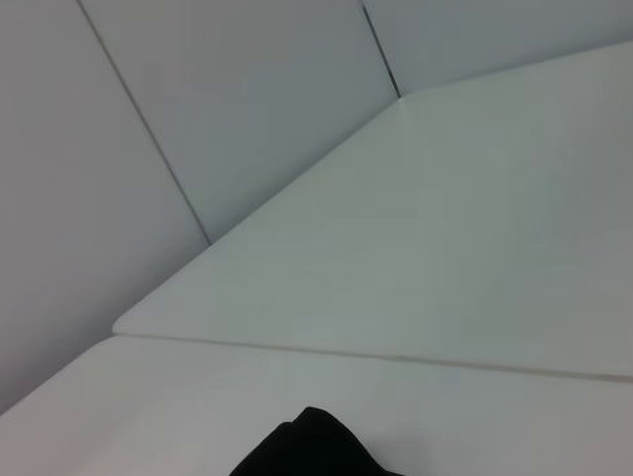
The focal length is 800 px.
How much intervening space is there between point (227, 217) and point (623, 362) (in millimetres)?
624

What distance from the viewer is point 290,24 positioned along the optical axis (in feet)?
3.409

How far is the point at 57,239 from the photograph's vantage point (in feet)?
2.802

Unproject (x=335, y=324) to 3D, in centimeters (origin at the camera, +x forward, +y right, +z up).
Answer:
(62.2, 1.4, -6.7)

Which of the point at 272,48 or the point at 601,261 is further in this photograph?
the point at 272,48

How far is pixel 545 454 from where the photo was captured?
40.0 cm

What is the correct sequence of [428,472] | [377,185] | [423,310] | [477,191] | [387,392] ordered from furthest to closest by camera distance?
[377,185] → [477,191] → [423,310] → [387,392] → [428,472]

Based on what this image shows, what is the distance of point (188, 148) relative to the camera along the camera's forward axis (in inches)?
37.35

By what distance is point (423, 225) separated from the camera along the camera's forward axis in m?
0.718

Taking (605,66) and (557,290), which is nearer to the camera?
(557,290)

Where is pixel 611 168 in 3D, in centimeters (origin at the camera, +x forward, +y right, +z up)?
(65.7, 24.4, 5.7)

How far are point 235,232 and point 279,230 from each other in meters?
0.083

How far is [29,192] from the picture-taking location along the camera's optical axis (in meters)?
0.833

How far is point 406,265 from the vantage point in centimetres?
66.0

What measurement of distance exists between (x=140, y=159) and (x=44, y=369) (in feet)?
0.811

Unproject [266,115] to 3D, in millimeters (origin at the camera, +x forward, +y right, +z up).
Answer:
(1021, -64, 156)

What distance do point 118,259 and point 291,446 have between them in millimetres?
500

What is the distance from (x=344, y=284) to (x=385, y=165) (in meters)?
0.279

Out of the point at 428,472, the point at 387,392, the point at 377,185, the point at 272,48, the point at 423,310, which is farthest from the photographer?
the point at 272,48

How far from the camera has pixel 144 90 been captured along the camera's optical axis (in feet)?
2.980

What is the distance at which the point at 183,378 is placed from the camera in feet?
2.157

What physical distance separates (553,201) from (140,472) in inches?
14.79

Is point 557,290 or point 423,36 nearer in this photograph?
point 557,290
